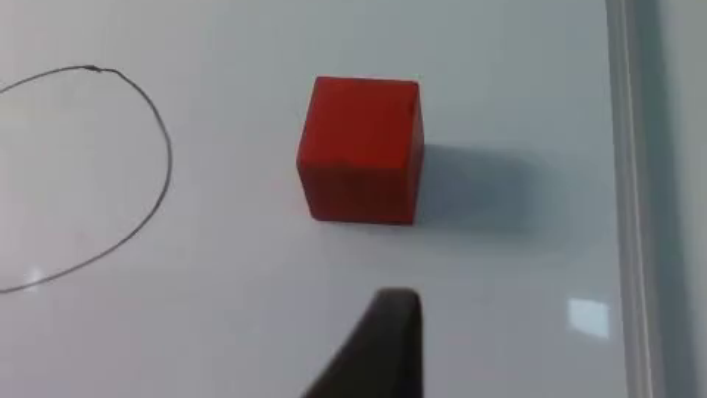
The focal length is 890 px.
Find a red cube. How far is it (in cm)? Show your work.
Pixel: (361, 149)
Endpoints: (357, 221), (363, 79)
Span in pixels = √((363 - 357)² + (221 - 79)²) = 142 px
Actual span ≈ 6.9 cm
Distance = focal length · actual span / span in pixels = 890 · 6.9 / 142 = 43.2 cm
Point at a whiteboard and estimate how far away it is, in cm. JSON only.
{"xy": [486, 39], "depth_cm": 51.4}
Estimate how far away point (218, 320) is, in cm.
40.8
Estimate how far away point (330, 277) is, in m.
0.420
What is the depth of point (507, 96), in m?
0.486
